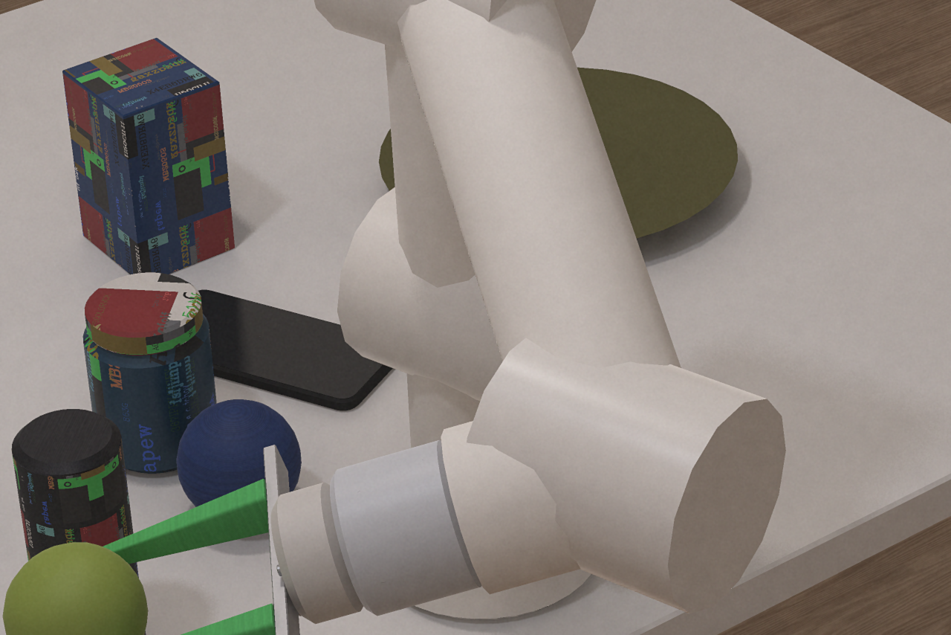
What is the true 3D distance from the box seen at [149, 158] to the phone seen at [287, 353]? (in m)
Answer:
0.15m
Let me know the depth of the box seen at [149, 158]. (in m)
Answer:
1.72m
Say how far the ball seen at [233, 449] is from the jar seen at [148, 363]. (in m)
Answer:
0.08m
